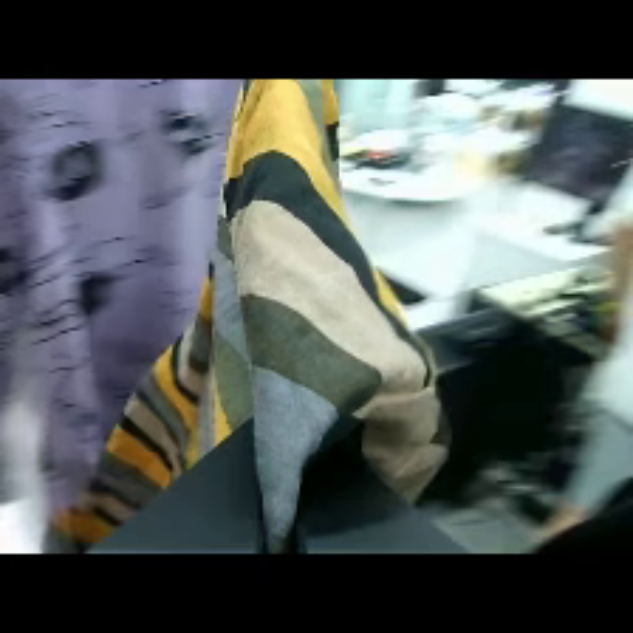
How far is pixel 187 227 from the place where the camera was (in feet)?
2.160

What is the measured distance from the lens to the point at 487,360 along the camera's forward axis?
183.5 centimetres

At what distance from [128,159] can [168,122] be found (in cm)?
5.2

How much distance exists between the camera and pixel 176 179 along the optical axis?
0.632 m

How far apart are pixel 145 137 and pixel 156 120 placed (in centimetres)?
1.9

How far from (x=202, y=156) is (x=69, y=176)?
0.134 metres

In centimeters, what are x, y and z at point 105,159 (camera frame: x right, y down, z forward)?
(-15.2, -17.3, 58.5)

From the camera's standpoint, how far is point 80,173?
578mm

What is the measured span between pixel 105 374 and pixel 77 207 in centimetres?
17.9

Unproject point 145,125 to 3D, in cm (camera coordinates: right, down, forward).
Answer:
(-11.8, -20.7, 59.4)

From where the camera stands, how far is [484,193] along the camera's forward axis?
408.7 centimetres

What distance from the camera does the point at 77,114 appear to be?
0.558 m

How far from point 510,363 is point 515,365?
1.8cm

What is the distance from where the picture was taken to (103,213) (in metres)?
0.604

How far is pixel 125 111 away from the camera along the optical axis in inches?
22.79

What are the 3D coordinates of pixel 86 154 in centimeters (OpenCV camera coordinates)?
(-16.6, -17.5, 57.3)

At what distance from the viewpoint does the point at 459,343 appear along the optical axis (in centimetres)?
189.1

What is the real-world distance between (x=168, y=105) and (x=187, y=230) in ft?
0.394
